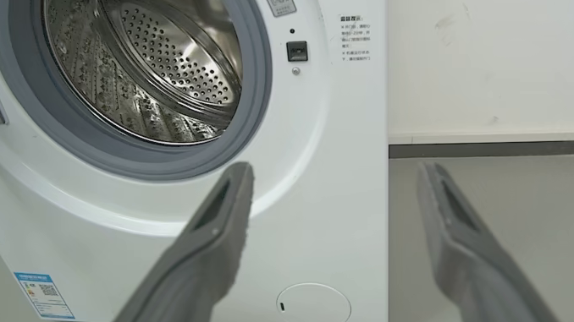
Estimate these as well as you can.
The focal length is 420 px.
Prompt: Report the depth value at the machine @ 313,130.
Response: It's roughly 19.8 in from the lens.

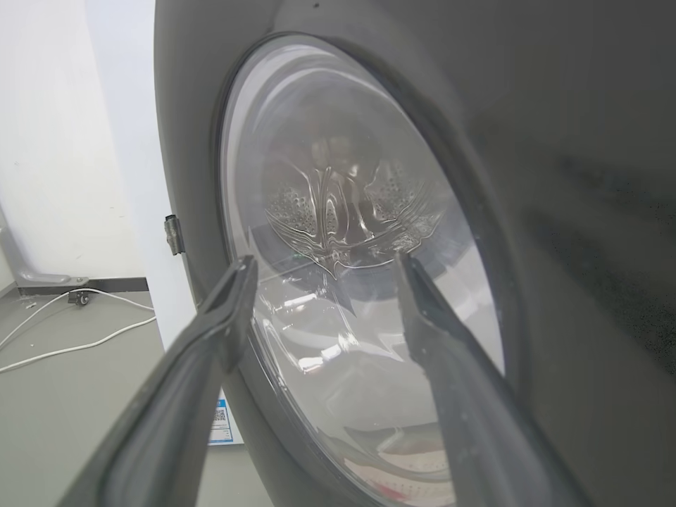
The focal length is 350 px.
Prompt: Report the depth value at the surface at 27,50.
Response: It's roughly 31.6 in from the lens.

